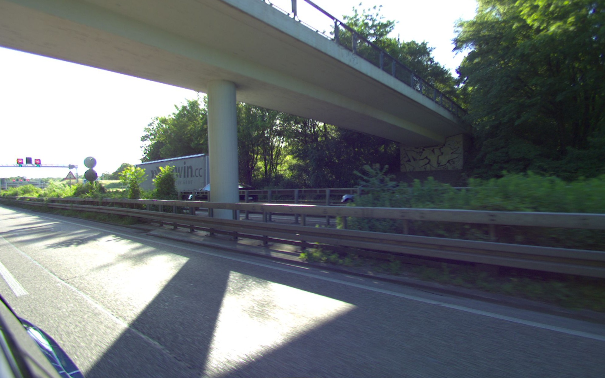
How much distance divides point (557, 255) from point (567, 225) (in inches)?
16.4

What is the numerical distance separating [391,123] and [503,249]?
617 inches

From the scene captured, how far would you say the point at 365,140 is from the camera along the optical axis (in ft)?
85.0

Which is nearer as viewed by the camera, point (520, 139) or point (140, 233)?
point (140, 233)

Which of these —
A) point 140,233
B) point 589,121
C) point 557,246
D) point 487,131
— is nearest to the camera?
point 557,246

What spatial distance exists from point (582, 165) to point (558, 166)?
1023 mm

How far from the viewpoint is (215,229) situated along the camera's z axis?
8879 millimetres

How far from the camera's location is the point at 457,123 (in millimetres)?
22666

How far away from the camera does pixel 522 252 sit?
4155mm

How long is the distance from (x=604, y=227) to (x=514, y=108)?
1736 cm

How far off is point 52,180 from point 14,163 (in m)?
67.0

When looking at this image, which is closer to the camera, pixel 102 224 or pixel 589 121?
pixel 102 224

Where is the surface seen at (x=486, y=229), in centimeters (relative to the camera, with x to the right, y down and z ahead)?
(281, 60, 467)

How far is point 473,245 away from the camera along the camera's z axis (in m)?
4.49

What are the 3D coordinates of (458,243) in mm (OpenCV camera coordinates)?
(2356, 782, 4592)

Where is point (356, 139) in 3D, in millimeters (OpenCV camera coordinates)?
(4868, -3939, 26260)

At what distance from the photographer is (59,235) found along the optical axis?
11.5m

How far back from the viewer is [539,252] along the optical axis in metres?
4.02

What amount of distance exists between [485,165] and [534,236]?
1981 centimetres

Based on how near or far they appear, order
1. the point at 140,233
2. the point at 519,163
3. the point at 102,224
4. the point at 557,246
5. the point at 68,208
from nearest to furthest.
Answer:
1. the point at 557,246
2. the point at 140,233
3. the point at 102,224
4. the point at 519,163
5. the point at 68,208

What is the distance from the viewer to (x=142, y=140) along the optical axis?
2486 inches

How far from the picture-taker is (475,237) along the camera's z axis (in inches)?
185

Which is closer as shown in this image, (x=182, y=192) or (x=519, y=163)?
(x=182, y=192)
